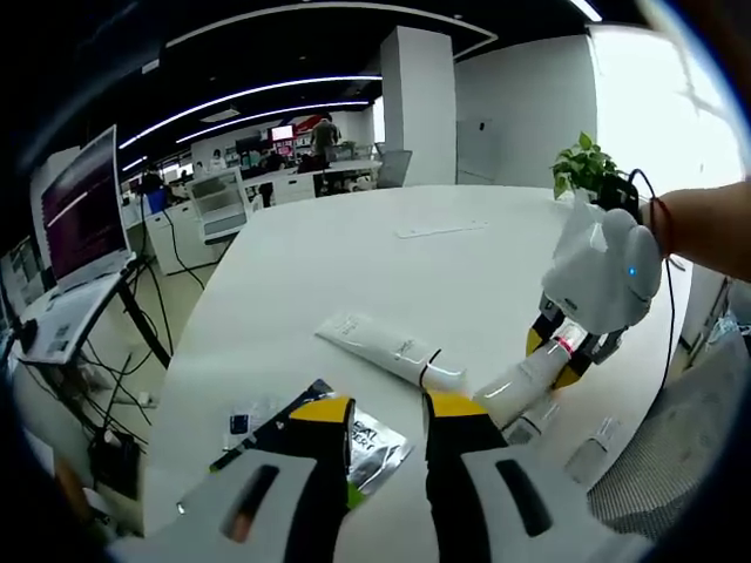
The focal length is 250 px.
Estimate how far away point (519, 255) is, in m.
0.476
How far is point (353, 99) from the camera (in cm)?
458.8
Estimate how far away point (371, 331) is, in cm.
28.6
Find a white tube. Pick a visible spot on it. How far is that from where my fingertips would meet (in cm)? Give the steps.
Where the fingertips would meet: pixel (375, 377), depth ≈ 12.4 cm
White tube: pixel (426, 366), depth ≈ 22.5 cm
Forward = object depth − fingertip depth = 22.5 − 12.4 = 10.1 cm
Right of the fingertips ≈ 4.7 cm
Down from the fingertips ≈ 3.0 cm
Distance = √(forward² + right² + down²) = √(10.1² + 4.7² + 3.0²) = 11.5 cm
